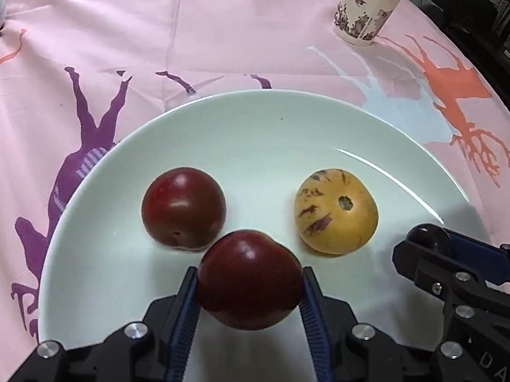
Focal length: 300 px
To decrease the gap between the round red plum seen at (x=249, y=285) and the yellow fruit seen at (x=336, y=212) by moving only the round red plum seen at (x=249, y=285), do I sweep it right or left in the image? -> right
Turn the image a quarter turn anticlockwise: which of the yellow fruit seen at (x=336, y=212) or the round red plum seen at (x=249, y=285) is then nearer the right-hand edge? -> the round red plum
